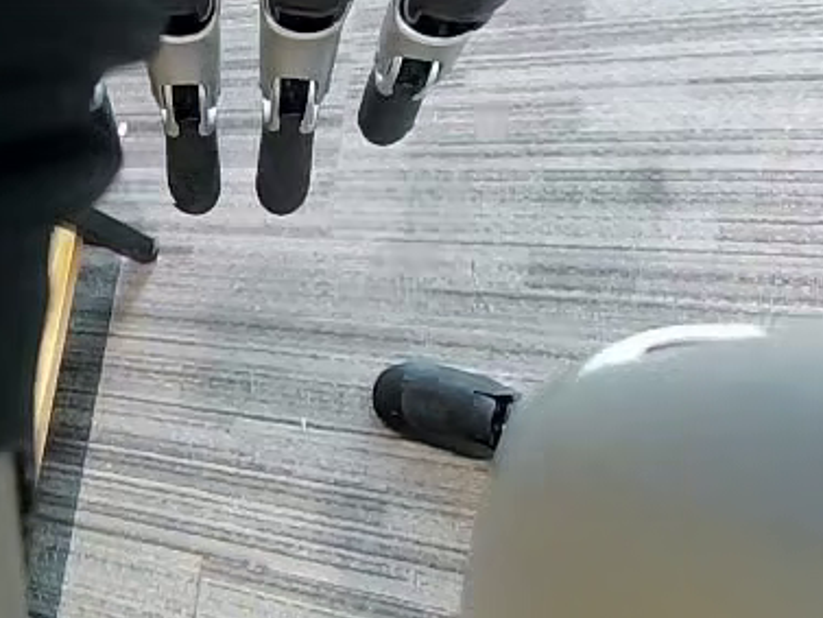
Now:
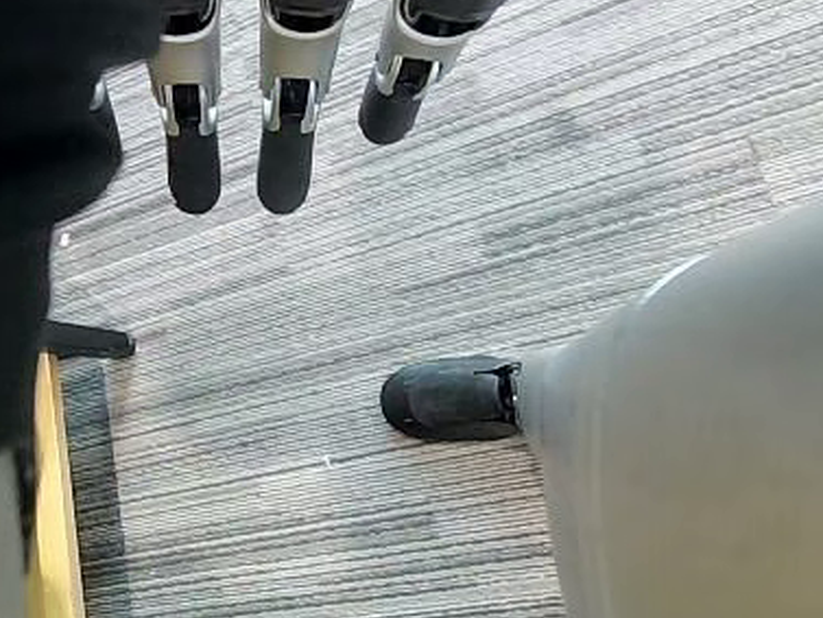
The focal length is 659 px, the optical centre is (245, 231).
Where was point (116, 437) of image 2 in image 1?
[113, 333]
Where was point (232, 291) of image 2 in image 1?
[267, 234]
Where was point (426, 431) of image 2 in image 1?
[408, 428]
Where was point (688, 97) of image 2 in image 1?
[784, 198]
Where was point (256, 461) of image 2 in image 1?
[237, 400]
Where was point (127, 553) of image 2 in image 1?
[90, 441]
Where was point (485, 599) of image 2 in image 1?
[407, 595]
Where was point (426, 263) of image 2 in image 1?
[465, 271]
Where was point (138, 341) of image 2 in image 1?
[162, 251]
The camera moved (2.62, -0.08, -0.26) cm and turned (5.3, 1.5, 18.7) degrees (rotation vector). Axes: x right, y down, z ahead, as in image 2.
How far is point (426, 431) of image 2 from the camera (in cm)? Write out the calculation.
Match in image 1: (408, 428)
Lens distortion: small
Without the rotation = (408, 428) rotated by (-5.3, -1.5, -18.7) degrees = (460, 431)
Shift in x = 460 - 426 = 34 px
Pixels from centre = 460 - 245 = 215 px
Depth = (focal length × move right - pixels from centre × move ahead) / shift = (659 × 2.62 - 215 × (-0.26)) / 34 = (1726.58 - (-55.9)) / 34 = 1782.48 / 34 = 52.4 cm
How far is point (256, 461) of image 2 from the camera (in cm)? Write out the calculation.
Match in image 1: (237, 400)
Lens distortion: small
Without the rotation = (237, 400) rotated by (-5.3, -1.5, -18.7) degrees = (286, 462)
Shift in x = 286 - 256 = 30 px
Pixels from centre = 286 - 245 = 41 px
Depth = (focal length × move right - pixels from centre × move ahead) / shift = (659 × 2.62 - 41 × (-0.26)) / 30 = (1726.58 - (-10.66)) / 30 = 1737.24 / 30 = 57.9 cm
